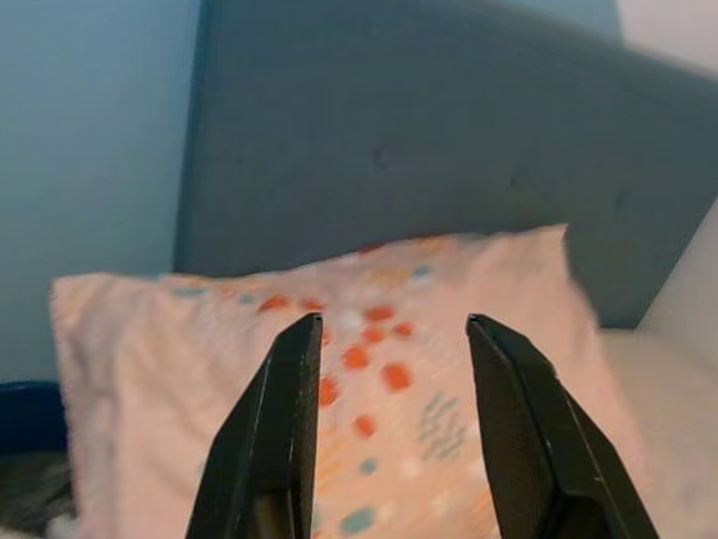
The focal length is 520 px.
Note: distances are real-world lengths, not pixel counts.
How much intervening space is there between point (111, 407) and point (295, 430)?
0.403 meters

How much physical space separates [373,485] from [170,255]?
42.8 cm

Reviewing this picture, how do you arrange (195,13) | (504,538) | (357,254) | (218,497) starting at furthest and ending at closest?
(357,254) > (195,13) > (504,538) > (218,497)

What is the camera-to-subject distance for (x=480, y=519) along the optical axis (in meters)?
0.462

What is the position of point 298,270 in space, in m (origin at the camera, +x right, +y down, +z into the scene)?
(-0.073, 0.002, 0.627)

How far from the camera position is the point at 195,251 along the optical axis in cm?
62.2

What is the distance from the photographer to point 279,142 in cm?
57.5

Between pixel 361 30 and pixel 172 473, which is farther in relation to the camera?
pixel 361 30

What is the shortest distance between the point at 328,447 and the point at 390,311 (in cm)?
16.5

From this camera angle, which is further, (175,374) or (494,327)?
(175,374)

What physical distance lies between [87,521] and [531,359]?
446 mm

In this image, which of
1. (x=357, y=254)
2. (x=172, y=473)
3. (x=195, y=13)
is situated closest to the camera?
(x=172, y=473)

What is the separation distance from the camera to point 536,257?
691mm

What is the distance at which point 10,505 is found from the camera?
0.683 metres

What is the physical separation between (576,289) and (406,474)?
370 mm

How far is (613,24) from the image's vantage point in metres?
0.778

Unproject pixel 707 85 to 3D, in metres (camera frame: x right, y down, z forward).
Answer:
(0.529, -0.280, 0.794)

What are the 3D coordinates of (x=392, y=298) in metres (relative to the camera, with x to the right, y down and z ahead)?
(0.036, 0.032, 0.555)

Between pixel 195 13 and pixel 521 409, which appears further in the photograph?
pixel 195 13

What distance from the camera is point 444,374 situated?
1.625 feet

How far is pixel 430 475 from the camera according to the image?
0.443m

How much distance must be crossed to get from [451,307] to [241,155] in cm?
28.4

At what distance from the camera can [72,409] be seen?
1.692ft
